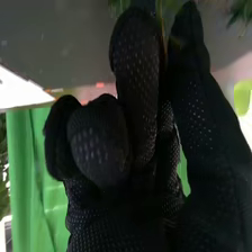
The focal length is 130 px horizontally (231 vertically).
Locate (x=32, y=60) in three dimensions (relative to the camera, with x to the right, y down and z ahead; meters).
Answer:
(-0.130, -0.050, 0.172)

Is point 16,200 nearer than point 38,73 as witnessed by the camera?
No

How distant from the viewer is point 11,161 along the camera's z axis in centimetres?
113.9

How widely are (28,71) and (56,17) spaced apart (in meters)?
0.114

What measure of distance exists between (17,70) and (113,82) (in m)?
0.161

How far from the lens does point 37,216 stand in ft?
3.780

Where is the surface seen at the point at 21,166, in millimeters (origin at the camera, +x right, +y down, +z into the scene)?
(-972, 212, 1162)

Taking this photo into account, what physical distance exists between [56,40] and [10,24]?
3.9 centimetres

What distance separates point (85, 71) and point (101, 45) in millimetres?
64

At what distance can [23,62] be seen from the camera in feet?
0.569

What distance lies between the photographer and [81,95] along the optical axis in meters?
0.318

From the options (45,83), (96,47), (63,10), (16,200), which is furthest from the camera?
(16,200)

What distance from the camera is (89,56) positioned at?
18.4cm

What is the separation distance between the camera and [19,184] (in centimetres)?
114.8

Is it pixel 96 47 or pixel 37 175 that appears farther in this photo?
pixel 37 175

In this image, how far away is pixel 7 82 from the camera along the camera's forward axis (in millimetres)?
219

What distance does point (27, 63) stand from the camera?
0.582 ft

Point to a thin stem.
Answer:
(162,30)
